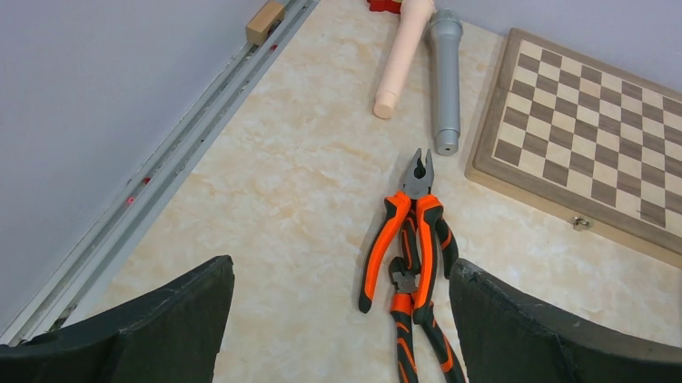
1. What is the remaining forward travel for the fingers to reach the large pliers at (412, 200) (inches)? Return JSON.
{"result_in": 7.9}
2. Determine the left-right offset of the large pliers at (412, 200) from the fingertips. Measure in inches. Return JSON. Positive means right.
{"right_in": 3.1}
